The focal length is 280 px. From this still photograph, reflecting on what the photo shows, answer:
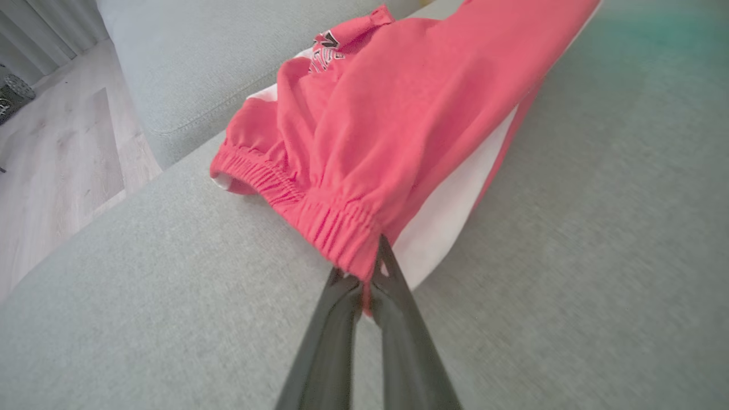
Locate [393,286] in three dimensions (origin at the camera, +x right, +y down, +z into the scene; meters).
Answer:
(0.008, 0.019, 0.078)

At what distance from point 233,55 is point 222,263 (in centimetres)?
41.0

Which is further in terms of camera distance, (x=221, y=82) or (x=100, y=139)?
(x=100, y=139)

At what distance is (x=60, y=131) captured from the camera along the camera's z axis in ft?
4.723

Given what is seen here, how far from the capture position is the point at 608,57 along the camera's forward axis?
20.3 cm

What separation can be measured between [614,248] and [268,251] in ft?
0.641

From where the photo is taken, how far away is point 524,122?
188mm

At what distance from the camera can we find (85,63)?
2.113 m

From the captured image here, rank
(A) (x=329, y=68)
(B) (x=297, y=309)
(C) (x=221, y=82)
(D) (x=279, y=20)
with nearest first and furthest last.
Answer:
(B) (x=297, y=309) → (A) (x=329, y=68) → (C) (x=221, y=82) → (D) (x=279, y=20)

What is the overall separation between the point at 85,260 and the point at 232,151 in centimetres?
19.5

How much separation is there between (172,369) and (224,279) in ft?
0.187

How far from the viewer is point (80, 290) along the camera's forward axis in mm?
219

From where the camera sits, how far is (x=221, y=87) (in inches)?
16.73

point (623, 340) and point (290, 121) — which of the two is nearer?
point (623, 340)

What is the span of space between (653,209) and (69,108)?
99.64 inches

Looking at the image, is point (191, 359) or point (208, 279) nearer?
point (191, 359)

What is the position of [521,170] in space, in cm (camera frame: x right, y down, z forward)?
(9.6, -2.8, 16.9)

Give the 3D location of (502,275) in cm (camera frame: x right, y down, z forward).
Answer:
(7.1, 3.0, 14.1)

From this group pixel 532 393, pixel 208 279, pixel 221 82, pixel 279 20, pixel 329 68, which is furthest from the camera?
pixel 279 20

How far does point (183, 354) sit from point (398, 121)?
0.602ft

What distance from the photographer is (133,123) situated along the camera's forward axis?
122.6 cm

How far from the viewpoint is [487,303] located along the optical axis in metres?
0.137

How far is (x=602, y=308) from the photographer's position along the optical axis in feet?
0.411
